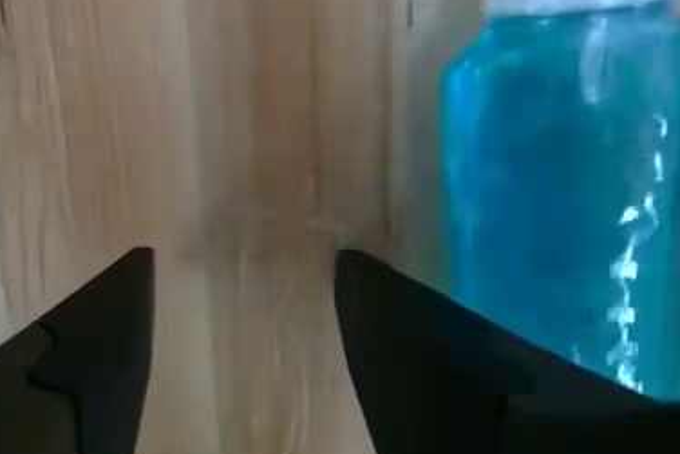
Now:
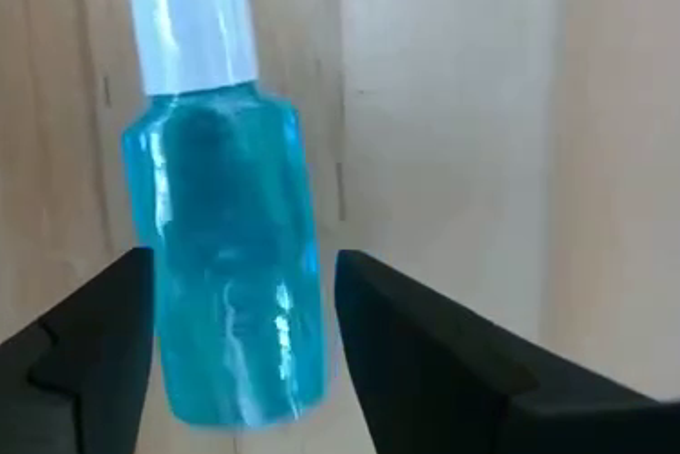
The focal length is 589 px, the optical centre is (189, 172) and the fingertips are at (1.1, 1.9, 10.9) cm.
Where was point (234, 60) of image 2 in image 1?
out of view
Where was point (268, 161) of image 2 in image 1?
[667, 109]
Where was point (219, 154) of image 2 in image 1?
[592, 99]
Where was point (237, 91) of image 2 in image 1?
[643, 10]
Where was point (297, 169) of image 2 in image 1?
out of view
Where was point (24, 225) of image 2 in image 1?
[277, 186]
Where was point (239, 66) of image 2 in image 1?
out of view
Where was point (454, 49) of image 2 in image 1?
out of view
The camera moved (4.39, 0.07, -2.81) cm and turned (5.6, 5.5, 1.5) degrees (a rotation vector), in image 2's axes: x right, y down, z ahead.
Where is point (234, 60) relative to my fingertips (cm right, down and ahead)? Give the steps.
Same point in image 1: out of view, so can't triangulate
Depth ~ 11.6 cm
Right of the camera = (x - centre x) * depth / focal length = (234 - 189) * 11.6 / 589 = 0.9 cm
Down from the camera = (y - centre y) * depth / focal length = (60 - 172) * 11.6 / 589 = -2.2 cm
Offset = (right, down, depth) - fingertips = (0.9, -2.2, 11.6) - (1.1, 1.9, 10.9) = (-0.2, -4.1, 0.7) cm
Between the fingers? no
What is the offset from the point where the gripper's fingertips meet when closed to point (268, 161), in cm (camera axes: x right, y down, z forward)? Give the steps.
Same point in image 1: (667, 109)
Lens distortion: small
Without the rotation = (667, 109) rotated by (-5.6, -5.5, -1.5) degrees = (576, 158)
Shift in x = 576 - 268 = 308 px
Pixels from centre = 576 - 189 = 387 px
Depth = (focal length * move right - pixels from centre * move ahead) / shift = (589 * 4.39 - 387 * (-2.81)) / 308 = (2585.71 - (-1087.47)) / 308 = 3673.18 / 308 = 11.9 cm
Right of the camera = (x - centre x) * depth / focal length = (268 - 189) * 11.9 / 589 = 1.6 cm
Down from the camera = (y - centre y) * depth / focal length = (161 - 172) * 11.9 / 589 = -0.2 cm
Offset = (right, down, depth) - fingertips = (1.6, -0.2, 11.9) - (1.1, 1.9, 10.9) = (0.5, -2.1, 1.0) cm
Between the fingers? no
